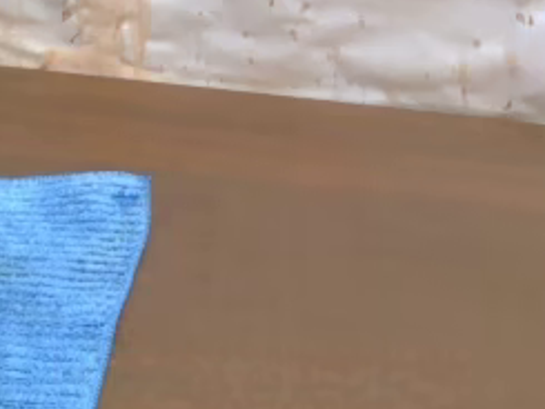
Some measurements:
Estimate the camera's range to pixel (332, 210). Give it in centimetres.
Looks like 46.7 cm.
hey which is further back, pixel (332, 52) or pixel (85, 285)
That's pixel (332, 52).
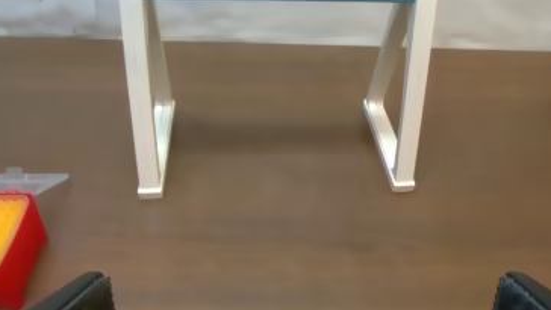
Estimate the camera's range to pixel (93, 224). Give it in centimetres.
Looks like 52.2 cm.
hey which is further back, pixel (277, 64) or pixel (454, 189)
That's pixel (277, 64).
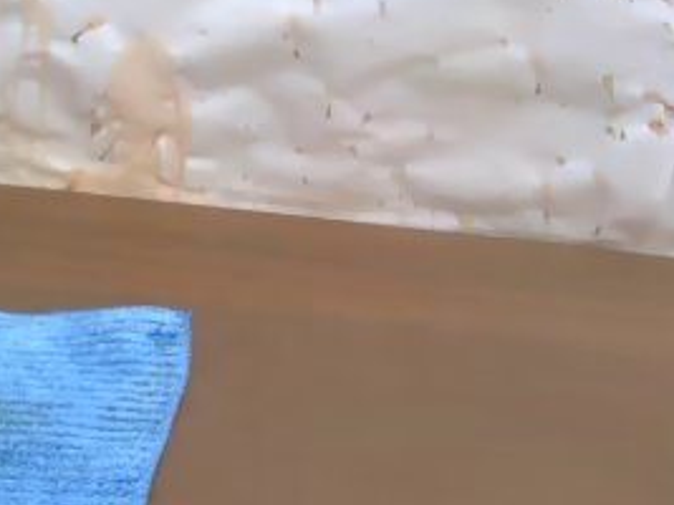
Estimate the camera's range to pixel (402, 54). Give it in centimetres.
Looks like 57.9 cm.
hey which is further back, pixel (657, 74) or pixel (241, 385)
That's pixel (657, 74).
